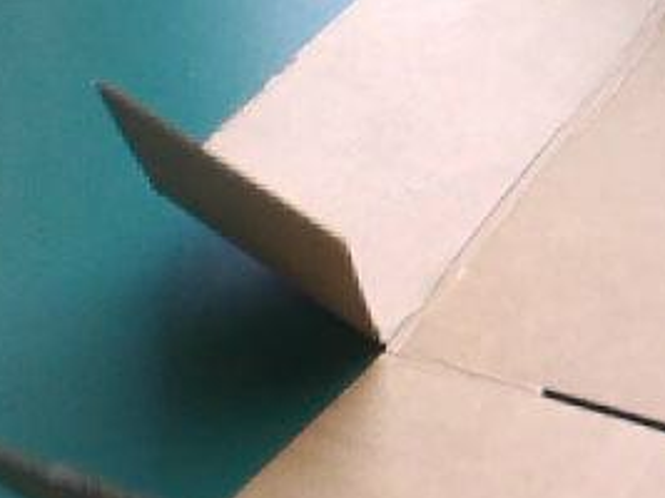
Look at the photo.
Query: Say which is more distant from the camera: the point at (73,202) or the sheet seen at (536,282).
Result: the point at (73,202)
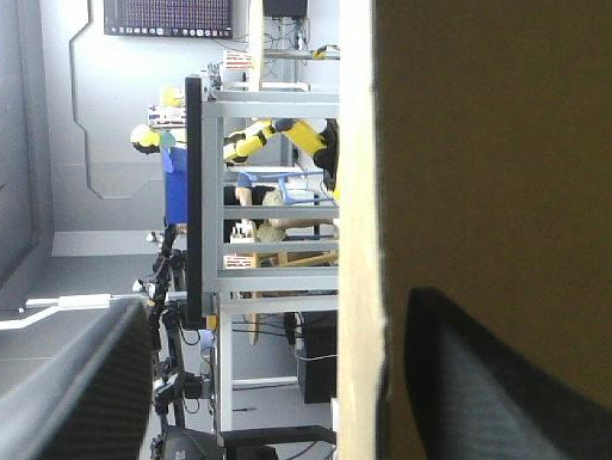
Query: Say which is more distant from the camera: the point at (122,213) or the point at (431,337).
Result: the point at (122,213)
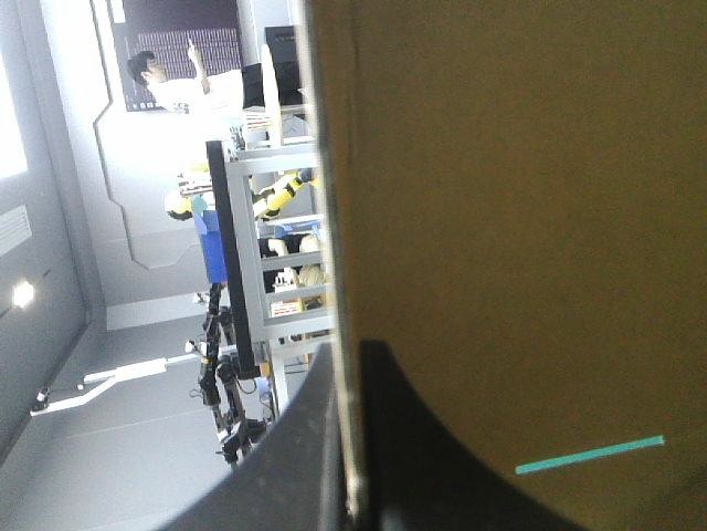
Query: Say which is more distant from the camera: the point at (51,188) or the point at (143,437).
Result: the point at (51,188)
